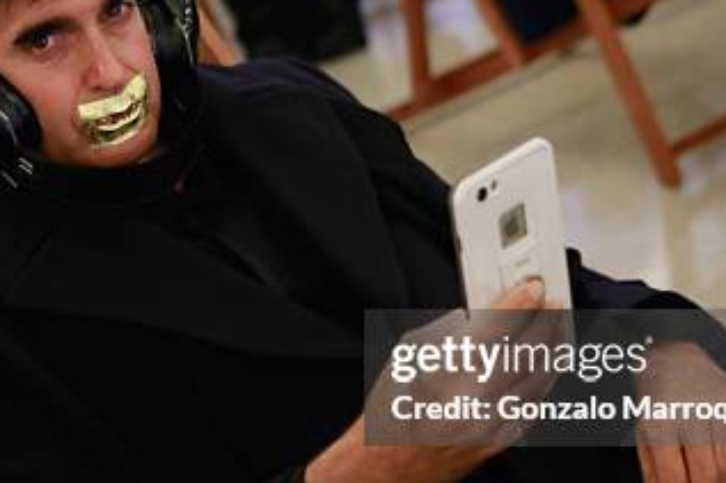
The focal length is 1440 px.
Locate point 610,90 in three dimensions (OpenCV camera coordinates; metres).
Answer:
(0.53, -0.32, 3.15)

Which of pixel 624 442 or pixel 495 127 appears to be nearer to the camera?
pixel 624 442

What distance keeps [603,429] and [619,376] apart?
47 millimetres

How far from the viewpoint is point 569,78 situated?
328 cm

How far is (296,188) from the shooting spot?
122cm

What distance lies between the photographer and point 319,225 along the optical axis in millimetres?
1201

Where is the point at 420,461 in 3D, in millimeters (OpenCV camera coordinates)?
(38, 147, 971)

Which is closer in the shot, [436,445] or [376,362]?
[436,445]

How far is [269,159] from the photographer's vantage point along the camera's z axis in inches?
48.9

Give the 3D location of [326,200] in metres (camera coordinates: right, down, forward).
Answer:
(-0.03, -0.04, 1.22)

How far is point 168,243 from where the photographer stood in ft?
3.77

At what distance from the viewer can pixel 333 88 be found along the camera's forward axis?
1.36 meters

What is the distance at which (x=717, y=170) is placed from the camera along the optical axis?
2.68 metres

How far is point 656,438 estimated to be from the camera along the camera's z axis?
1116 mm

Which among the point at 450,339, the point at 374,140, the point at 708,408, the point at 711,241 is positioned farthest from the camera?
the point at 711,241

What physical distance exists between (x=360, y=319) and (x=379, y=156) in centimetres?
18

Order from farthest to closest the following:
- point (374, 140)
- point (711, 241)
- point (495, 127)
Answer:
point (495, 127), point (711, 241), point (374, 140)

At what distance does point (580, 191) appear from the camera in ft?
8.92

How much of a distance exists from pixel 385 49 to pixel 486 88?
1.80ft

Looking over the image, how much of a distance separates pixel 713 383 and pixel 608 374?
0.08 metres

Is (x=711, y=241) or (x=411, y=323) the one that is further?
(x=711, y=241)

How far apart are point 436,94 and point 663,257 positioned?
2.71 ft

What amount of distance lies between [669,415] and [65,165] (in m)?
0.52
